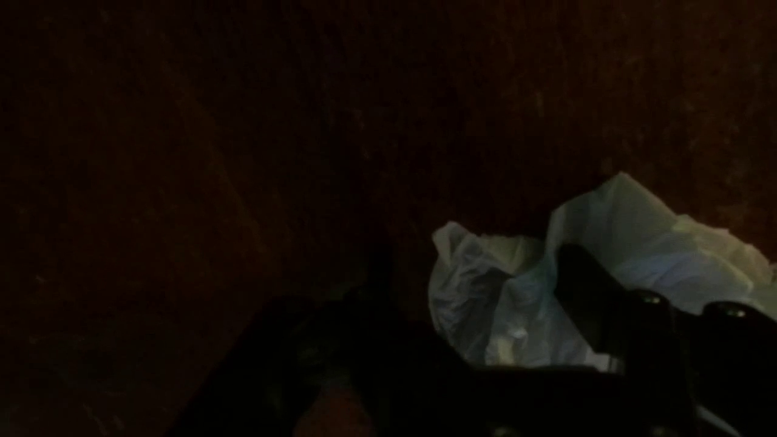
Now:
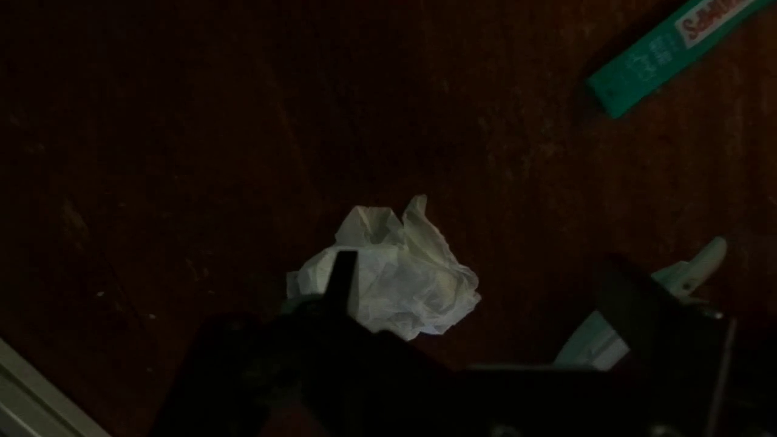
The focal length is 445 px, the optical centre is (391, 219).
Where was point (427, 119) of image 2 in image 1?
[498, 163]
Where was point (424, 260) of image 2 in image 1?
hidden
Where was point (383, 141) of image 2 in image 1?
[414, 205]
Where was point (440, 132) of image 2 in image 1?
[522, 186]
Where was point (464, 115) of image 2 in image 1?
[571, 153]
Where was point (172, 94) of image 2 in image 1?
[4, 130]
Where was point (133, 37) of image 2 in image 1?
out of view
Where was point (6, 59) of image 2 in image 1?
out of view
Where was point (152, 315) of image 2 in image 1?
out of view
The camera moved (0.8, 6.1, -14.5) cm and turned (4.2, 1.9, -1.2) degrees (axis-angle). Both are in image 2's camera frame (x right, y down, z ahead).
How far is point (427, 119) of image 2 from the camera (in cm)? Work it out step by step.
In image 1: (498, 163)
Lens distortion: small
Corrected for the turn = (498, 163) rotated by (-4.2, -1.9, 1.2) degrees = (483, 198)
Shift in y = 198 - 119 = 79 px
Pixels from centre = 198 - 219 = -21 px
Depth = (focal length × move down - pixels from centre × move ahead) / shift = (445 × 6.1 - (-21) × (-14.5)) / 79 = (2714.5 - 304.5) / 79 = 2410 / 79 = 30.5 cm
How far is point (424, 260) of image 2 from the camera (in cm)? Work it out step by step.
In image 1: hidden, so can't triangulate
Depth by eye ≈ 32.1 cm
